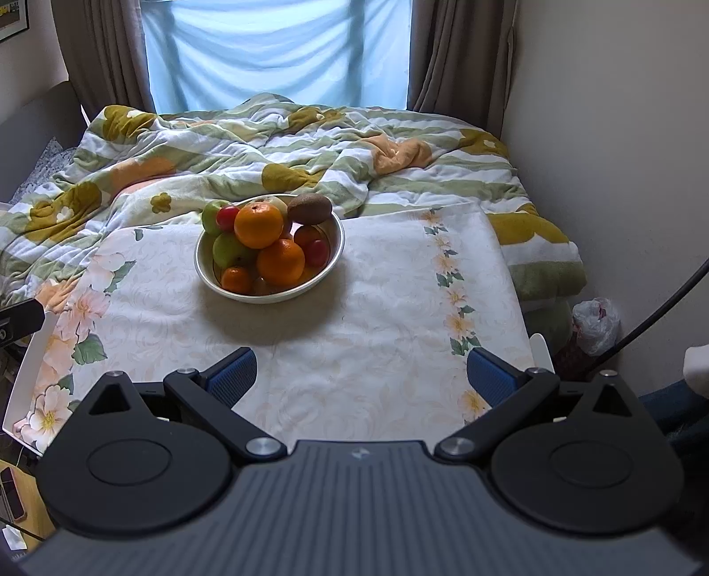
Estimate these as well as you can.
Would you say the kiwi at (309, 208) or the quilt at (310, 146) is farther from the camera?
The quilt

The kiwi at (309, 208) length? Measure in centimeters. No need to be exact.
6 centimeters

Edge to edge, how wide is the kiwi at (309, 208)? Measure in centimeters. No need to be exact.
4 centimeters

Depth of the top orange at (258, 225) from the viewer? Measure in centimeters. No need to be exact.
34 centimeters

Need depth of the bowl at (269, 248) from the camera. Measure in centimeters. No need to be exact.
36 centimeters

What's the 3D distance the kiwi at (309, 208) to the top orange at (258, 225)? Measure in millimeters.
77 millimeters

